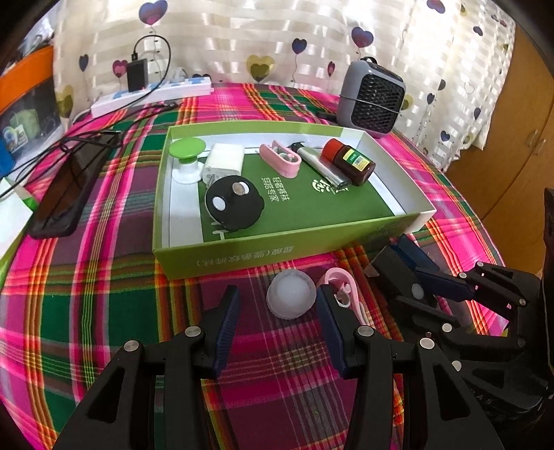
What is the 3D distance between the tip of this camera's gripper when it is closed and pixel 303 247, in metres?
0.032

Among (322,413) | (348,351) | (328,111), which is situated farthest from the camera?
(328,111)

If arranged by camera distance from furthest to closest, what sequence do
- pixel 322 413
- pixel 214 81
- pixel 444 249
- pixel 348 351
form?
pixel 214 81
pixel 444 249
pixel 322 413
pixel 348 351

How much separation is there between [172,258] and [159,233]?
1.9cm

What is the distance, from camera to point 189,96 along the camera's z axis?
316 mm

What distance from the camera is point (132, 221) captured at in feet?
0.462

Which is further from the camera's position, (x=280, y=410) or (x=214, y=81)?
(x=214, y=81)

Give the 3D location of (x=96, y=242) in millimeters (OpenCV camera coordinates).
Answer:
(-141, 6, 123)

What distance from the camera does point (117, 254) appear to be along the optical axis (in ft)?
0.402

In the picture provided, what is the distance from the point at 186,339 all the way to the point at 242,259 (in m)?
0.062

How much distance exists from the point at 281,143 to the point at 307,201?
88 mm

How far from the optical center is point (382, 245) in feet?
0.567

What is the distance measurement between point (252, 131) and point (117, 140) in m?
0.178

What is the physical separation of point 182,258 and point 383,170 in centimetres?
23.7

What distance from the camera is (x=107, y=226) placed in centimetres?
13.3

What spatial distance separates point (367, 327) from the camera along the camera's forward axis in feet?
0.250

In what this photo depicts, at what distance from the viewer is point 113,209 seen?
14.3 cm

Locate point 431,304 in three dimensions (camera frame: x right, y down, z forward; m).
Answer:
(0.117, 0.052, 0.124)

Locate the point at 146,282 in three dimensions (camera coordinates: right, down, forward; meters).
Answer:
(-0.084, 0.031, 0.117)

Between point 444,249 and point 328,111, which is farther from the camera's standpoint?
point 328,111

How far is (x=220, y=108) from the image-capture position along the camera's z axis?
0.290 m

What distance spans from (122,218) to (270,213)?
0.405 feet

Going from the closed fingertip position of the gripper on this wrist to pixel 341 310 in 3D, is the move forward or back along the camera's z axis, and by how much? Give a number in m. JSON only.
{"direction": "back", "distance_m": 0.040}

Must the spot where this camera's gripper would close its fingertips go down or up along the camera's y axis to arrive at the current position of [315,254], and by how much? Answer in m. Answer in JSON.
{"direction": "up", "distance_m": 0.021}

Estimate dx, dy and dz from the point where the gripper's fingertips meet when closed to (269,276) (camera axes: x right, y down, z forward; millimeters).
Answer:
(-4, -8, 7)

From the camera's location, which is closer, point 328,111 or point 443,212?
point 443,212

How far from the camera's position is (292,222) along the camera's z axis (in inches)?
6.58
